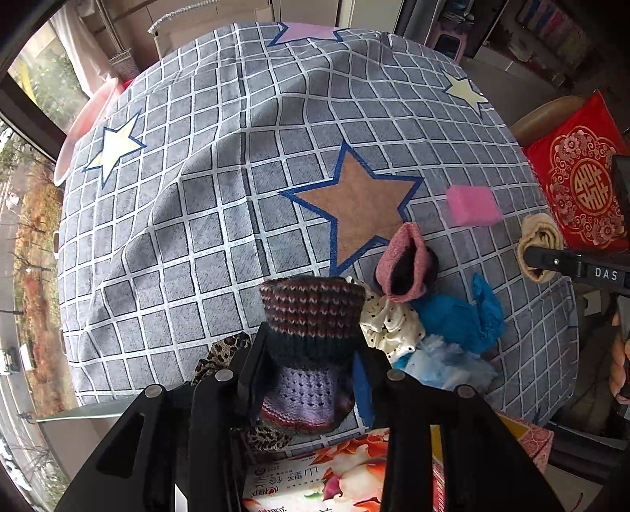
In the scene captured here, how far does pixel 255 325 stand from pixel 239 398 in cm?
14.8

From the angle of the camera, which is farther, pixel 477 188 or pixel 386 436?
pixel 477 188

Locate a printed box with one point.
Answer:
(315,481)

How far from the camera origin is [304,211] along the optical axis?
0.772 feet

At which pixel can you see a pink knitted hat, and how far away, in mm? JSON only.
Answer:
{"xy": [404, 262], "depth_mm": 178}

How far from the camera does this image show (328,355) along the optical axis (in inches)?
3.44

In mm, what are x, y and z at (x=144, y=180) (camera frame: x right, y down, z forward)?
(-202, -108, 233)

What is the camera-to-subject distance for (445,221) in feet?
0.79

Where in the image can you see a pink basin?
(84,128)

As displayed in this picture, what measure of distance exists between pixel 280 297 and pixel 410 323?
0.12 m

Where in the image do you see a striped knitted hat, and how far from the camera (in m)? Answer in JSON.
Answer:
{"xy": [313, 315], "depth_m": 0.087}

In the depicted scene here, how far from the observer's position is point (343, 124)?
25.8 centimetres

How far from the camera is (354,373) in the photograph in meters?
0.09

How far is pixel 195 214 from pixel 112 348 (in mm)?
185

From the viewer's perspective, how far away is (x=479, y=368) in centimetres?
16.9

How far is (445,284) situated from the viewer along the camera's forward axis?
22.9 cm

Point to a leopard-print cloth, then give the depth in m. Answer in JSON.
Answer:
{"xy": [221, 355], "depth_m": 0.185}

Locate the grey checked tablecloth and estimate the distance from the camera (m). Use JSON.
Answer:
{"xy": [221, 205], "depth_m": 0.234}

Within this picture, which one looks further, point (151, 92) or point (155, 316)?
point (151, 92)

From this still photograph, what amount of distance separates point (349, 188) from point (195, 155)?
0.544 feet

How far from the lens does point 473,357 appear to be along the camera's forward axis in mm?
169

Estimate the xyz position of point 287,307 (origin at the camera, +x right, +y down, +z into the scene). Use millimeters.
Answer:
(-8, 14, 89)

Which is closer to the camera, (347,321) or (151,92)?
(347,321)
